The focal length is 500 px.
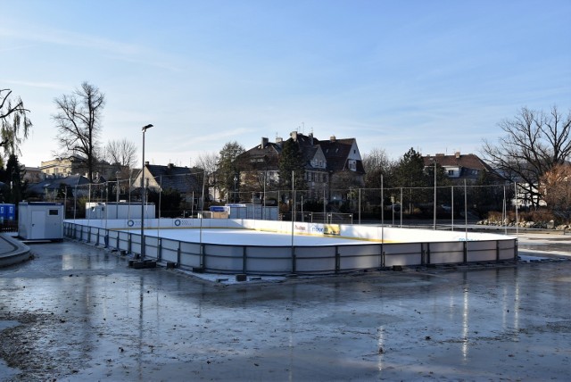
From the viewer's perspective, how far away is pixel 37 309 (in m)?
11.4

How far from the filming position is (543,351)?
823cm

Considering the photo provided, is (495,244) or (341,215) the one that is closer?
(495,244)

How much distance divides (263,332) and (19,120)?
1191 inches

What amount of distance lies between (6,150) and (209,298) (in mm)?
26485

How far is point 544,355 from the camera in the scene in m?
7.97

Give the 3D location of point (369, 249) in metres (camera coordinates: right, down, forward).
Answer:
(3.06, 2.12, 18.28)

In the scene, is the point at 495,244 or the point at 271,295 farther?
the point at 495,244

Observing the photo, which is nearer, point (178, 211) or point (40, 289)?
point (40, 289)

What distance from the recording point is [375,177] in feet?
242

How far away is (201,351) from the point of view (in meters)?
8.16

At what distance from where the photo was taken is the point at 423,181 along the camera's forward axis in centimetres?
6731

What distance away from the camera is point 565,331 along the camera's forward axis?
31.7ft

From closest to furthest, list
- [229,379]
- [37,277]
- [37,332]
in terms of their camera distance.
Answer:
[229,379] < [37,332] < [37,277]

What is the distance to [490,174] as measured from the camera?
72.2m

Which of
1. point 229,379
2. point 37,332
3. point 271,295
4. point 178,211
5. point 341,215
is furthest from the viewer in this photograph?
point 178,211

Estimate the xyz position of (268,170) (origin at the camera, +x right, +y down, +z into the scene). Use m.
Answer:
(-2.48, -3.02, 75.69)

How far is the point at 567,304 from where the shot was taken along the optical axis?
491 inches

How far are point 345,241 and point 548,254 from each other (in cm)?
1167

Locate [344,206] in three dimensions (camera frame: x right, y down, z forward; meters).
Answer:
(7.47, 1.97, 63.38)

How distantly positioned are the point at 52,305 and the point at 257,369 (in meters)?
6.90

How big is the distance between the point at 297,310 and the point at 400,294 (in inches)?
138

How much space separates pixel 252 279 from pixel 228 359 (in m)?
8.14
